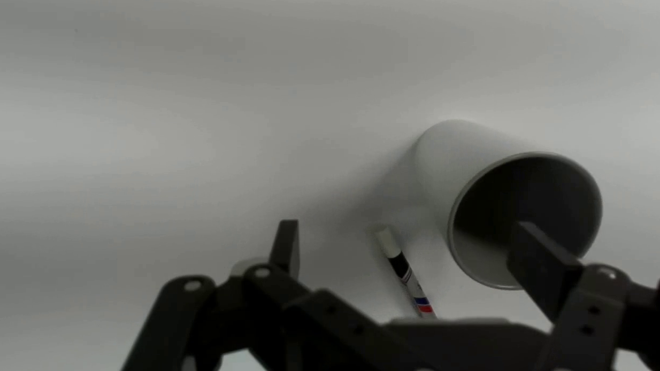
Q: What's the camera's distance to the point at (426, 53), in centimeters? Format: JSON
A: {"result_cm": 30.1}
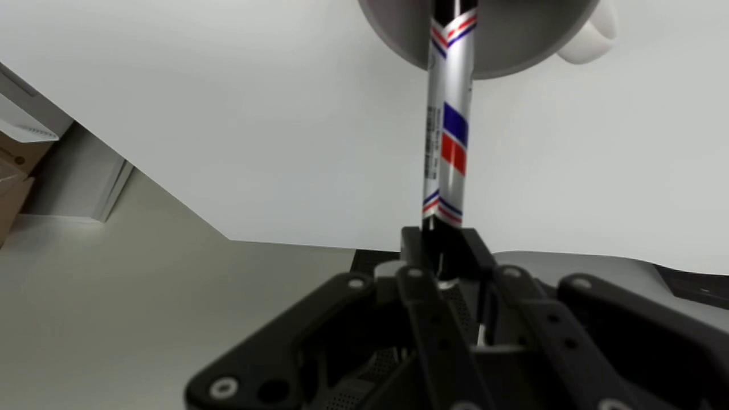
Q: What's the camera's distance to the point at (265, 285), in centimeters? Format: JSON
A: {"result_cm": 106.9}
